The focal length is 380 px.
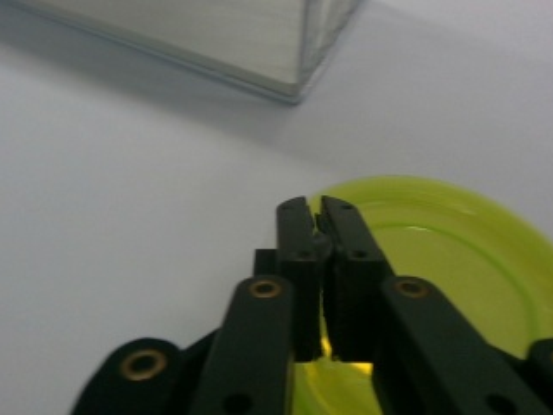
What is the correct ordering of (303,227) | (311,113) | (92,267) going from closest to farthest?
(303,227), (92,267), (311,113)

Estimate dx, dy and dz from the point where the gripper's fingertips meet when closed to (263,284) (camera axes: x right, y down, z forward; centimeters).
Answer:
(-1.3, 0.9, -3.8)

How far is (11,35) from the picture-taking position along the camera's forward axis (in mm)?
284

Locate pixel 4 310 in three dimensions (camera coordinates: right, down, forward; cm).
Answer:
(-12.7, 4.8, 17.5)

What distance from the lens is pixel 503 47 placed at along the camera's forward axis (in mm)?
284

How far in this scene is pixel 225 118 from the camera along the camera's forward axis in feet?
0.794

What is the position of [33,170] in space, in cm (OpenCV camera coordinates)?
(-14.1, -2.2, 21.9)

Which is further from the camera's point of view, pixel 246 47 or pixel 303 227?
pixel 246 47

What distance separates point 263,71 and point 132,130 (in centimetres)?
9.2

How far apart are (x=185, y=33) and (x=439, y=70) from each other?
184 mm

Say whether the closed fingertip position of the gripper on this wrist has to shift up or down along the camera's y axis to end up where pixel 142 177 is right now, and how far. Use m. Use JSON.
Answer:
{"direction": "up", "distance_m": 0.024}

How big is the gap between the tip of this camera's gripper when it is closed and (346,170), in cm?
11.6

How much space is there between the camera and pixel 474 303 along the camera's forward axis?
176mm

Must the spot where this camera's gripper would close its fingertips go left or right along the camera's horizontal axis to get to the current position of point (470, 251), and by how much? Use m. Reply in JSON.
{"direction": "right", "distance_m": 0.087}

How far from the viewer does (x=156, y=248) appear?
7.60 inches

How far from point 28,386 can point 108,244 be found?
0.226 feet

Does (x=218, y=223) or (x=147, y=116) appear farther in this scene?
(x=147, y=116)

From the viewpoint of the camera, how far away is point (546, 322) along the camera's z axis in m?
0.169

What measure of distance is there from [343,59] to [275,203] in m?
0.134

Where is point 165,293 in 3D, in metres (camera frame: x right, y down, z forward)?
(-0.053, 0.041, 0.181)

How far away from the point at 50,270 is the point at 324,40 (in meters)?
0.217

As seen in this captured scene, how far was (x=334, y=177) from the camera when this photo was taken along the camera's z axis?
0.218 meters

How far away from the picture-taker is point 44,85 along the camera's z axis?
0.257m

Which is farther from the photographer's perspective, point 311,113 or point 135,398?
point 311,113

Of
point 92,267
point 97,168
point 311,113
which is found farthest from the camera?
point 311,113

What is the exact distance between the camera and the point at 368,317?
7.7 centimetres

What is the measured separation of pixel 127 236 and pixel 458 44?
0.274m
